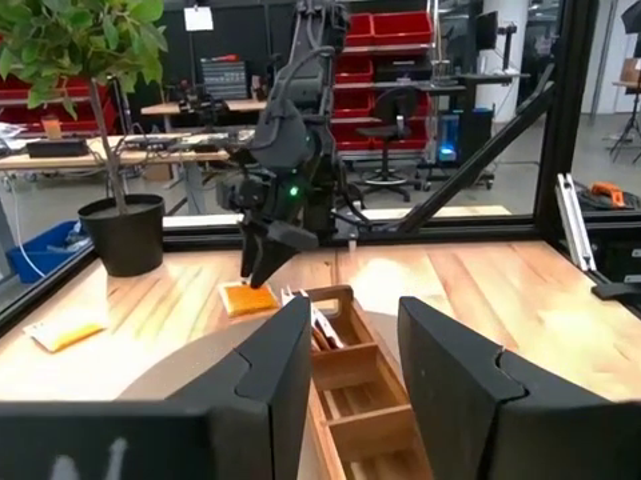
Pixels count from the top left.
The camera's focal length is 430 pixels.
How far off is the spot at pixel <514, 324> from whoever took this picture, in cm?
47.4cm
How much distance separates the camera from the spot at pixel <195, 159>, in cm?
190.2cm
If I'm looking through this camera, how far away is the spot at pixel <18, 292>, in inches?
93.2in
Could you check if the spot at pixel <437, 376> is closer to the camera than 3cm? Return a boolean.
False
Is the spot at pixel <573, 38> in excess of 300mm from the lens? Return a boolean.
True
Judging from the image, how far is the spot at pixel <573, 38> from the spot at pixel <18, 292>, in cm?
276.0cm
